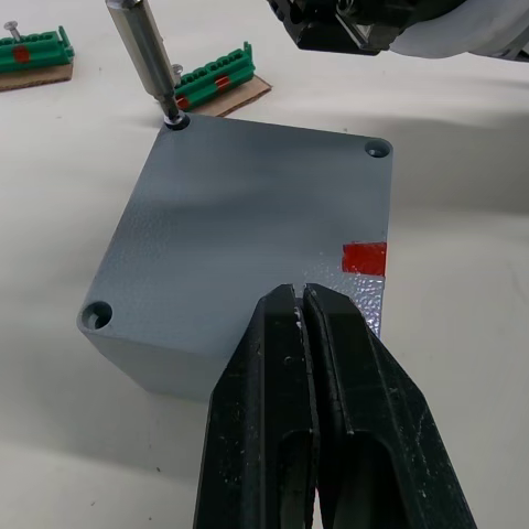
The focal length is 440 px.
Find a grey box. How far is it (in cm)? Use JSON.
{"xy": [244, 208], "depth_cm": 11.7}
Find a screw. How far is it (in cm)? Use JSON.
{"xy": [11, 27], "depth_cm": 21.1}
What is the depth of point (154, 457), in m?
0.14
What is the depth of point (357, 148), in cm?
12.9
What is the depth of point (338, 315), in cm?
7.8
